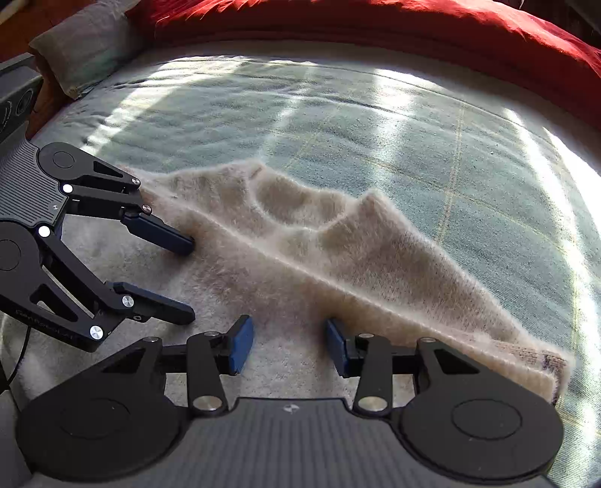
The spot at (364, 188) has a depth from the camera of 25.6 centimeters.
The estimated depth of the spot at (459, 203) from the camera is 23.0 centimeters.
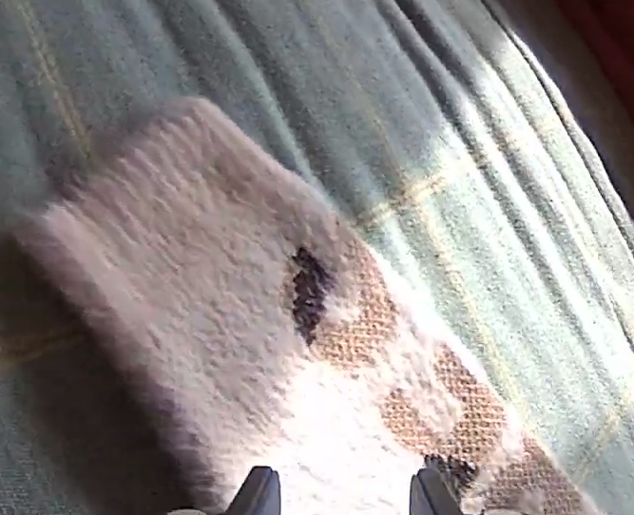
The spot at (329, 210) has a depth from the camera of 26.5 centimeters.
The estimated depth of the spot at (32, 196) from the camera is 20.4 centimeters.
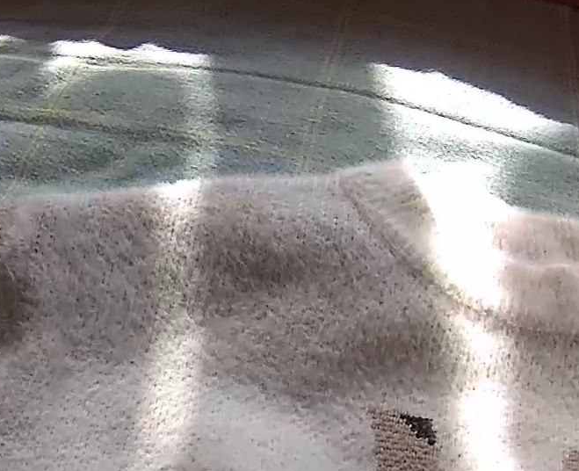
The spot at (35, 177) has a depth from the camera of 34.8 centimeters.
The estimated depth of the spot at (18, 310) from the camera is 26.7 centimeters.
